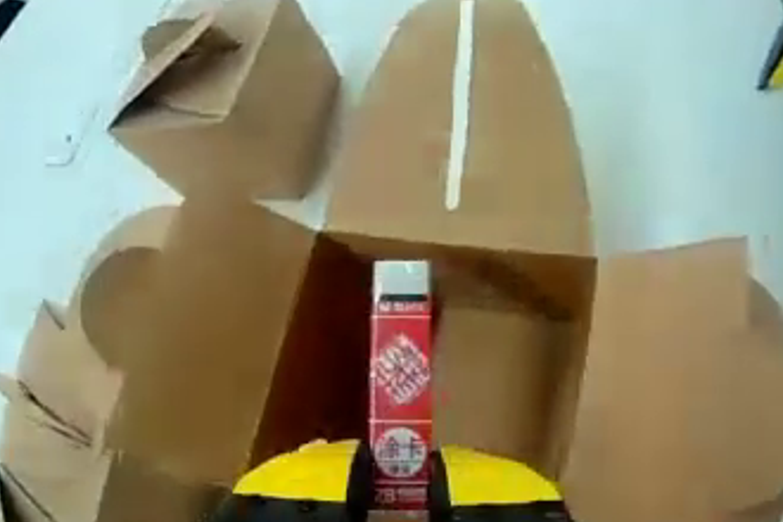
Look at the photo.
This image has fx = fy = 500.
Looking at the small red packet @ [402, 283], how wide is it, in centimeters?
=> 1.5 cm
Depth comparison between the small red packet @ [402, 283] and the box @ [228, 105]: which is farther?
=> The box
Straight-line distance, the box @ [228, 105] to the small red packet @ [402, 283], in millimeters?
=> 140 mm
